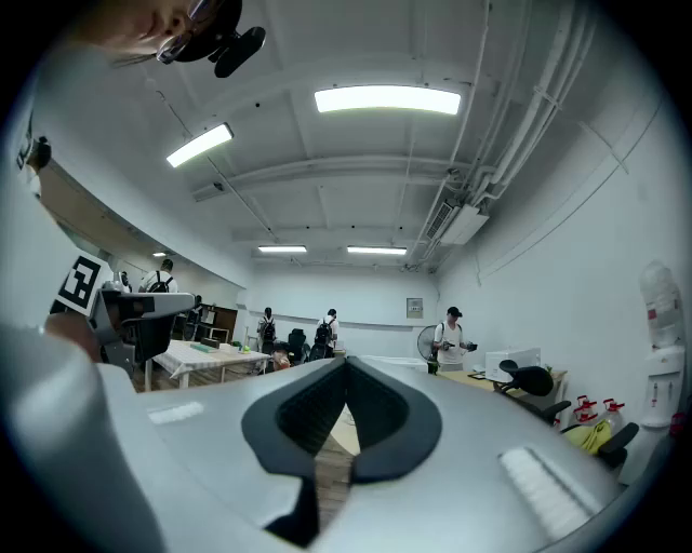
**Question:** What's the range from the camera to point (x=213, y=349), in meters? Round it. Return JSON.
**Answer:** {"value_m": 1.46}

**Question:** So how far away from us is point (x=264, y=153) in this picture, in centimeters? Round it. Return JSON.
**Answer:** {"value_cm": 209}

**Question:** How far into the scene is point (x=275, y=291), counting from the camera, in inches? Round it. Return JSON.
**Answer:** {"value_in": 194}

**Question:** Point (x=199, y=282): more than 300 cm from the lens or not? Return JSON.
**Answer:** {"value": true}

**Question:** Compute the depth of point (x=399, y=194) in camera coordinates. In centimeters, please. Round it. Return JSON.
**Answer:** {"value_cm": 267}

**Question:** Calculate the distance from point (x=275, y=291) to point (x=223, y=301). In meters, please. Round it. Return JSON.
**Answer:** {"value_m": 2.04}

